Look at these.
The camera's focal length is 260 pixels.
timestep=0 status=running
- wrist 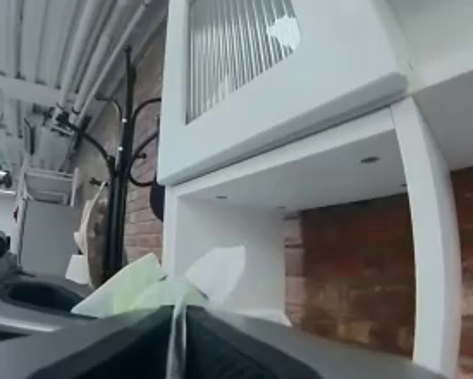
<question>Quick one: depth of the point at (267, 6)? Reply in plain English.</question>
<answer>It's roughly 23.3 cm from the lens.</answer>
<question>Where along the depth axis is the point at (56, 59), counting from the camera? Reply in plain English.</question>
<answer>Looks like 203.3 cm.</answer>
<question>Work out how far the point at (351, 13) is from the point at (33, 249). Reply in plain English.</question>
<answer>Around 240.7 cm, point to point.</answer>
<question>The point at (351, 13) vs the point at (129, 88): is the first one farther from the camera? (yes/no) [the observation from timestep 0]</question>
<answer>no</answer>
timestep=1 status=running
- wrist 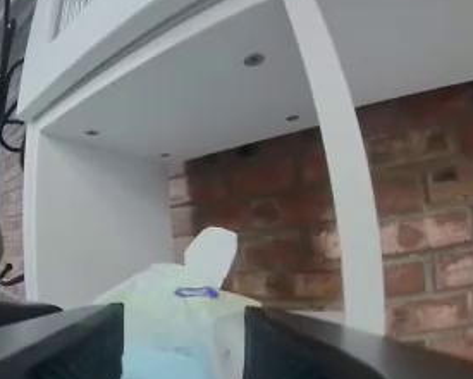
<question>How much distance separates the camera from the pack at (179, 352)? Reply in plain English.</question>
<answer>About 14.6 cm from the camera.</answer>
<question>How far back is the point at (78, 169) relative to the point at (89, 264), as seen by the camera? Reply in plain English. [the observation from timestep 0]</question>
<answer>About 209.2 cm.</answer>
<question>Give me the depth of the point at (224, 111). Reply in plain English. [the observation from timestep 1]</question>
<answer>Estimated at 25.4 cm.</answer>
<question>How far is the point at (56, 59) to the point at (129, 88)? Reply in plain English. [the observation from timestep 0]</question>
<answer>Roughly 222.0 cm in a straight line.</answer>
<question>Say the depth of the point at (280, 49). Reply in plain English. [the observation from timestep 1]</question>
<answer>Somewhere near 16.8 cm.</answer>
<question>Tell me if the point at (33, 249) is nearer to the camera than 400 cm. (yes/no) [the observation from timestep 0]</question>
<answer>yes</answer>
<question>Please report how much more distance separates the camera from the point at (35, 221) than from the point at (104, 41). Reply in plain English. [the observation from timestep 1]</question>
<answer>5.1 cm, approximately.</answer>
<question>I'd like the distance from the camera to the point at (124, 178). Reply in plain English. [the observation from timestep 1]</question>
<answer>32.8 cm, roughly.</answer>
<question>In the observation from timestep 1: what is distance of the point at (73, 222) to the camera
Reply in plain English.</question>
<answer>I'd estimate 24.5 cm.</answer>
